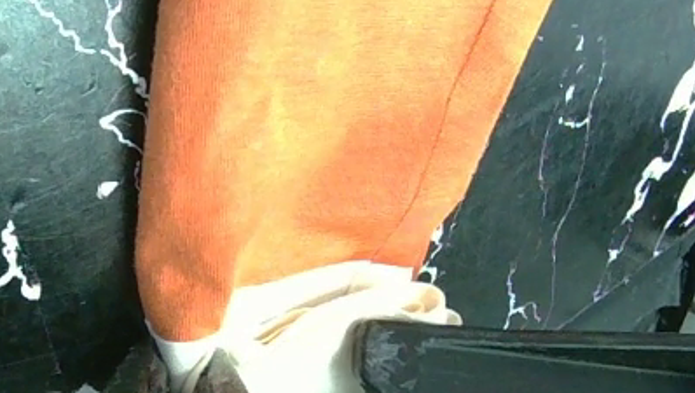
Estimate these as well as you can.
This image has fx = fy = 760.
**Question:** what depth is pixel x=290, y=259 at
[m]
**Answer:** 0.152 meters.

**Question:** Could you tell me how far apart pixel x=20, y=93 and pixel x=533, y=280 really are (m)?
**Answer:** 0.189 meters.

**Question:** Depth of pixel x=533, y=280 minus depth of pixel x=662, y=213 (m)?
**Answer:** -0.053 meters.

